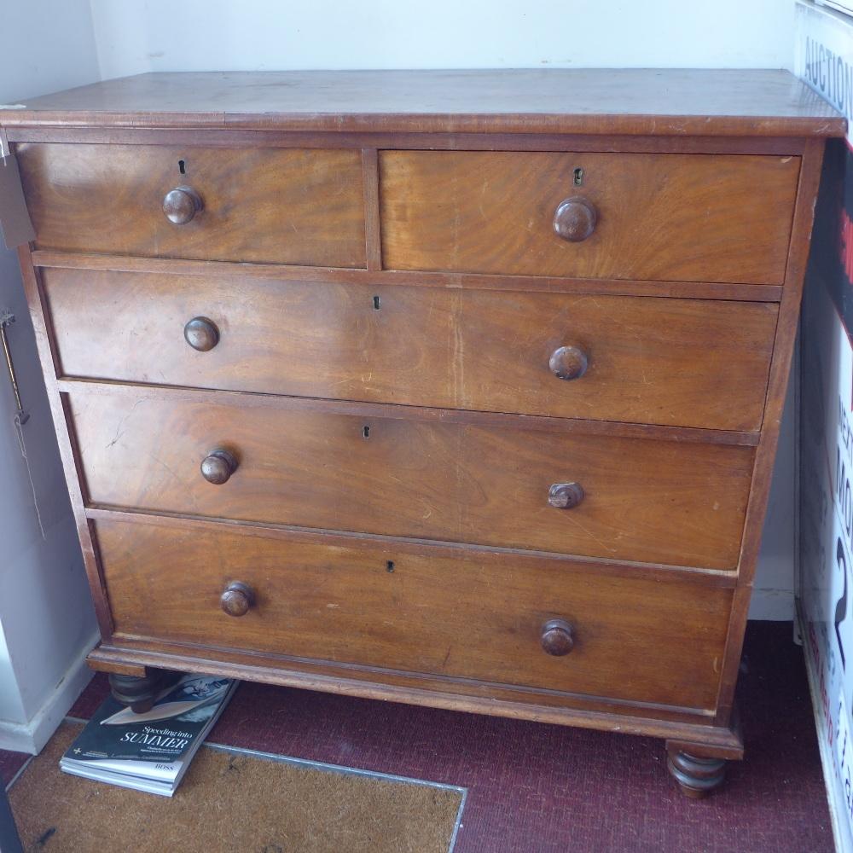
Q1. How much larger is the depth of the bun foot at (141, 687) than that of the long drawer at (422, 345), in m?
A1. 0.3

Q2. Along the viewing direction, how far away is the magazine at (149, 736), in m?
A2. 2.1

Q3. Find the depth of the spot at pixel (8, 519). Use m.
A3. 2.0

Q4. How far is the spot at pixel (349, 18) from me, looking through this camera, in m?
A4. 2.1

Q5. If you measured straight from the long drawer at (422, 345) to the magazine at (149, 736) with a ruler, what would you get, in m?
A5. 0.8

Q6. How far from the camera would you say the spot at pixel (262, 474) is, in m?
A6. 1.9

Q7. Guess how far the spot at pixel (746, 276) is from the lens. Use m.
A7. 1.7

